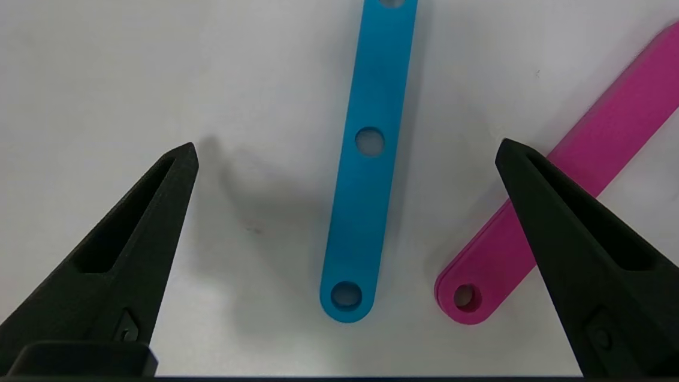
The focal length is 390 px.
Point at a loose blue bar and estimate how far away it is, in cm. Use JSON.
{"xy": [370, 147], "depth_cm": 13.3}
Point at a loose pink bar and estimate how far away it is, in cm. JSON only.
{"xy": [618, 122], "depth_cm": 12.6}
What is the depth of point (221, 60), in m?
0.14
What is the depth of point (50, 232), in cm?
13.9
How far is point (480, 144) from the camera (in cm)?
13.6
